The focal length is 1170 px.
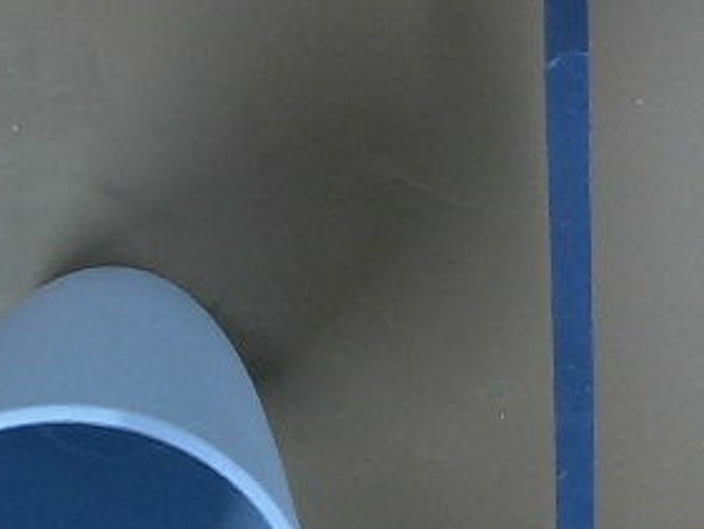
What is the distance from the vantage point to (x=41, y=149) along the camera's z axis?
263 millimetres

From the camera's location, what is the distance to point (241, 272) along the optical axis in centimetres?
27.8

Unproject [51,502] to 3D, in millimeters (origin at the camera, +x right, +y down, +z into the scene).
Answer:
(-70, 56, 269)

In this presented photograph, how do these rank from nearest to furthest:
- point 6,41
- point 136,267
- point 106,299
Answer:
point 106,299, point 6,41, point 136,267

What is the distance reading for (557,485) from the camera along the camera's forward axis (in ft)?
1.009

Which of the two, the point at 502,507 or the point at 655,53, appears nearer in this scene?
the point at 655,53

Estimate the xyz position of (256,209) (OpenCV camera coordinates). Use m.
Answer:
(-0.022, -0.013, 0.274)

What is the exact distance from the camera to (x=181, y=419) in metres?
0.182

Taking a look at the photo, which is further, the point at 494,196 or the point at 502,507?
the point at 502,507

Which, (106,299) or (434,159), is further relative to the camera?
(434,159)

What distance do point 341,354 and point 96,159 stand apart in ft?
0.251

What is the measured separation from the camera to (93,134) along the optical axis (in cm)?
26.3

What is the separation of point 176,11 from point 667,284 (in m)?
0.135

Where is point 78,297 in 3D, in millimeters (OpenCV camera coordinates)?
(-56, 7, 235)

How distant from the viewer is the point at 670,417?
30.5 centimetres

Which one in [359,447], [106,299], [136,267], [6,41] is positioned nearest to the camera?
[106,299]

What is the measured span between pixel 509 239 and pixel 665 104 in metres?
0.047

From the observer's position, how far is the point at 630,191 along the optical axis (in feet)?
0.934

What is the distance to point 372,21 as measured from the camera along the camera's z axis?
264mm

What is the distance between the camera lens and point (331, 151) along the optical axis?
27.2 centimetres

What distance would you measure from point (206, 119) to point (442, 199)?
0.059 m

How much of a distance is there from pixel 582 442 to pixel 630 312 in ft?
0.118

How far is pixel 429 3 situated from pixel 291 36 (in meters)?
0.032
